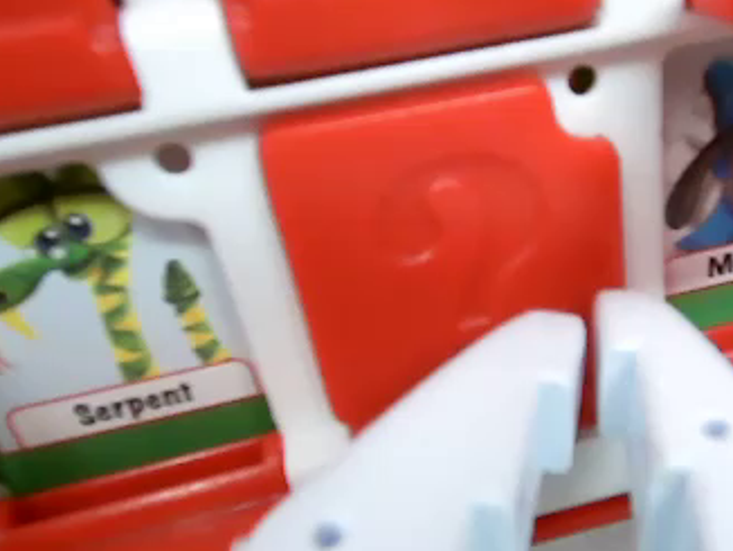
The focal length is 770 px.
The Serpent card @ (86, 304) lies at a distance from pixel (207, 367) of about 12 millimetres.
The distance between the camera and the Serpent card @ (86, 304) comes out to 74 millimetres.
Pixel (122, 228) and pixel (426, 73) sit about 30 millimetres from each other.
